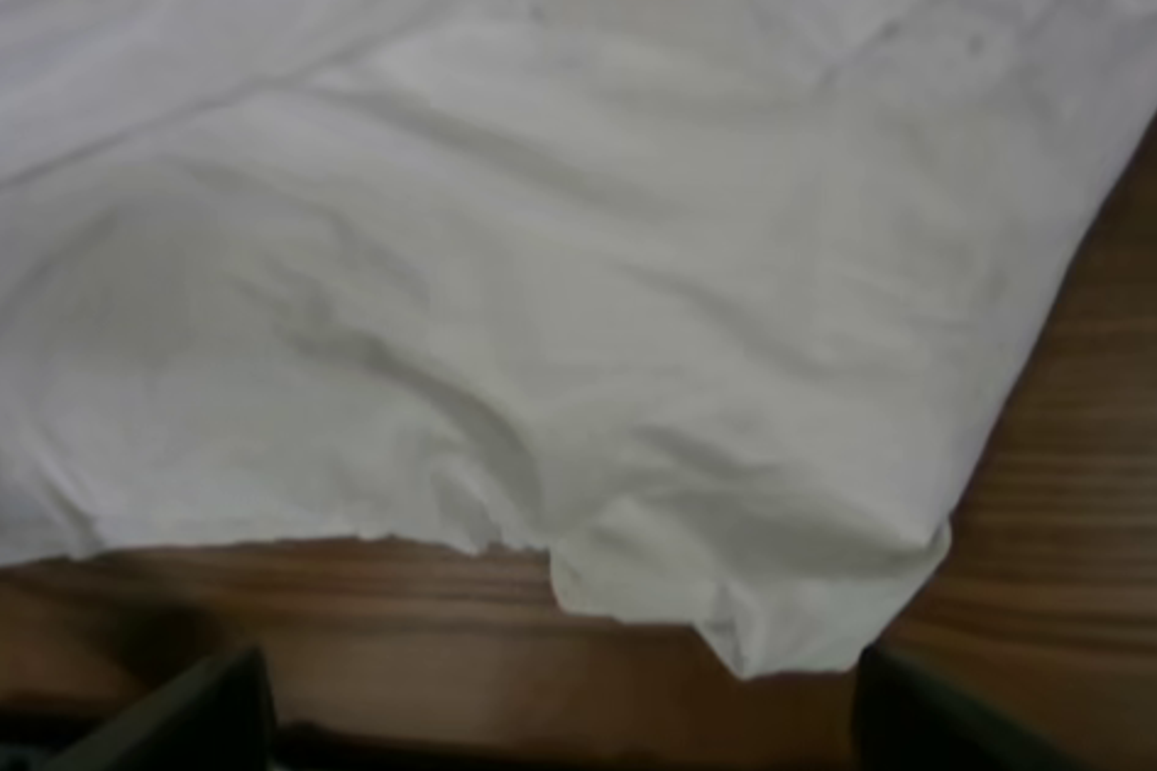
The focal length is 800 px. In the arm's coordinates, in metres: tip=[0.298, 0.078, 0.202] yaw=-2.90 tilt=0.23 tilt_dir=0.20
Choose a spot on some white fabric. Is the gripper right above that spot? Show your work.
White fabric: at (470, 248)
Going straight down, the gripper lands at: (715, 253)
Offset right in the picture ≈ -0.094 m
Offset up in the picture ≈ -0.006 m
Picture right, in the arm's axes = (cos(yaw), sin(yaw)) = (cos(-2.90), sin(-2.90)) = (-0.971, -0.239)
Picture up, in the arm's axes = (-sin(yaw), cos(yaw)) = (0.239, -0.971)
Move = offset right × picture right + offset up × picture up = -0.094 × (-0.971, -0.239) + (-0.006) × (0.239, -0.971) = (0.090, 0.028) m
Goal = tip + move = (0.298, 0.078) + (0.090, 0.028) = (0.388, 0.106) m
Length of the move = √(0.090² + 0.028²) = 0.094 m
Lined up (within 0.02 m)? 0.094 ≥ 0.02, so no
